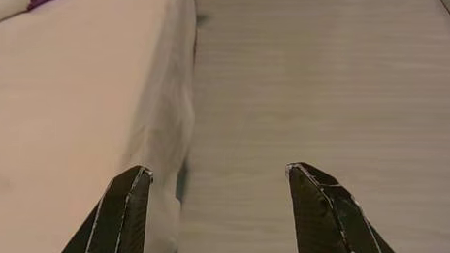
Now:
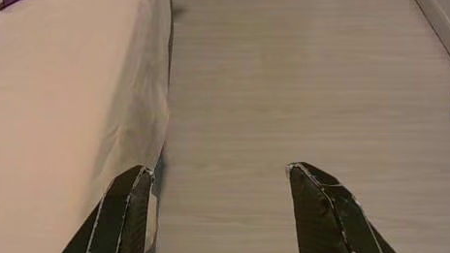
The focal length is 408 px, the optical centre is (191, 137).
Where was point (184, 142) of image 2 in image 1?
[207, 148]
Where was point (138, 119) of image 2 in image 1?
[164, 120]
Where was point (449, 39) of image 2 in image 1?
out of view
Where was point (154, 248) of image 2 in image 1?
out of view
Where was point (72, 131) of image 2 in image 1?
[99, 129]
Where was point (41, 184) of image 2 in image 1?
[67, 182]
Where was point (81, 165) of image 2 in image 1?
[109, 163]
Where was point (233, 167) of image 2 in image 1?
[257, 174]
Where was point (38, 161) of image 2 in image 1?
[64, 158]
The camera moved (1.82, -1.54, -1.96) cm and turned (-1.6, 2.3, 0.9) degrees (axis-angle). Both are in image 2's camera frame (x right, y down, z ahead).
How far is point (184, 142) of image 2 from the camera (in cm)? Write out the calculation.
Same point in image 1: (207, 148)
Lens distortion: small
Corrected for the turn = (207, 148) rotated by (1.6, -2.3, -0.9) degrees = (191, 136)
Shift in x = 191 - 184 = 7 px, too small to triangulate
Depth ≈ 107.8 cm
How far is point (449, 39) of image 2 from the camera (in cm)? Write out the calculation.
Same point in image 1: out of view, so can't triangulate
Depth ≈ 123.3 cm
